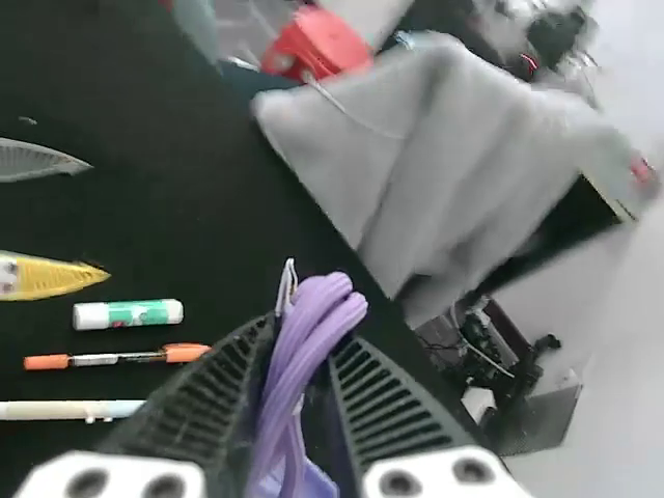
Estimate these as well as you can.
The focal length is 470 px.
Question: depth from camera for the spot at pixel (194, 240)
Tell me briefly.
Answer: 469 mm, roughly.

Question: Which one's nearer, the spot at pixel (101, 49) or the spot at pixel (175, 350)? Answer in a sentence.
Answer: The spot at pixel (175, 350) is nearer the lens.

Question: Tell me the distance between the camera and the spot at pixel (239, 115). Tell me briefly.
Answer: 599 mm.

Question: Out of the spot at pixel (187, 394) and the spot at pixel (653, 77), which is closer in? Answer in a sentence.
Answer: The spot at pixel (187, 394) is closest.

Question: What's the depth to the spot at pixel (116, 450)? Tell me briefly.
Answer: Around 80 mm.

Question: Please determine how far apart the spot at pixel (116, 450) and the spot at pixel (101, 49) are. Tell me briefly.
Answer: approx 567 mm

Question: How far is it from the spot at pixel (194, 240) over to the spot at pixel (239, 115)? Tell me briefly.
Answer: About 207 mm, straight-line.

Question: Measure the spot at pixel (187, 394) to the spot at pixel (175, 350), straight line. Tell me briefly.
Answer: Best guess: 325 mm.

